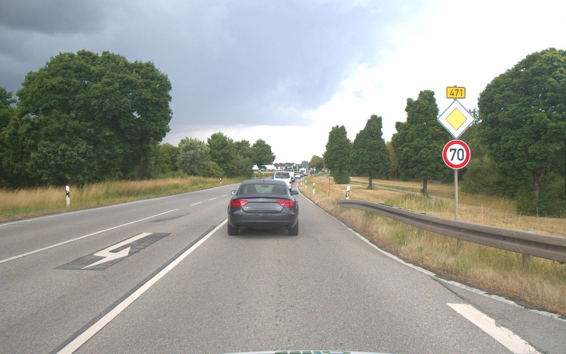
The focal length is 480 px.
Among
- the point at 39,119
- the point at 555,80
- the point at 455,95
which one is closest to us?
the point at 455,95

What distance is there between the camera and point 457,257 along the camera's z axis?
803 cm

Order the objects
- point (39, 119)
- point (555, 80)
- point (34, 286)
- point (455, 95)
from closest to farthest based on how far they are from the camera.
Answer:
point (34, 286) → point (455, 95) → point (555, 80) → point (39, 119)

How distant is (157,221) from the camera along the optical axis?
52.3ft

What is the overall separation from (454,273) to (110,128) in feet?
102

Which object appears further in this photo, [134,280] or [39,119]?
[39,119]

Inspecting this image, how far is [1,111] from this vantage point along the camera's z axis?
1545 inches

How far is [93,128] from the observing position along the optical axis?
33497mm

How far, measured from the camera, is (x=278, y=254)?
30.8 ft

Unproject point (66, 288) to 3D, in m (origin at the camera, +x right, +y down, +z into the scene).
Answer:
(-3.00, 1.48, 6.46)

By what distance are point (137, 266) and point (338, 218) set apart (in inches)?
411

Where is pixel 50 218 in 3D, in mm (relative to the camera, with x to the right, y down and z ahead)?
(-8289, 1465, 16619)

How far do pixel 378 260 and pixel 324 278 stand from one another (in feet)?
6.19

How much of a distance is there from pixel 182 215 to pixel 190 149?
5725 centimetres

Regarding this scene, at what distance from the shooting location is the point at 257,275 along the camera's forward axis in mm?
7360

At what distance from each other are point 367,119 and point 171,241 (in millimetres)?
60604

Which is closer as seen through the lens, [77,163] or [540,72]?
[540,72]

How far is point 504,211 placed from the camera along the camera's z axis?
32.9 metres

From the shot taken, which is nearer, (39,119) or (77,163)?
(77,163)

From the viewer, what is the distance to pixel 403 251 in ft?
30.8

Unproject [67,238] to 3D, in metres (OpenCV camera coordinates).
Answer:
(-5.26, 1.47, 11.36)

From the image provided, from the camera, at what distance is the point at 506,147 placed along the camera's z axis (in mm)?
29875

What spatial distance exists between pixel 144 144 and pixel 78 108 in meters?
6.54
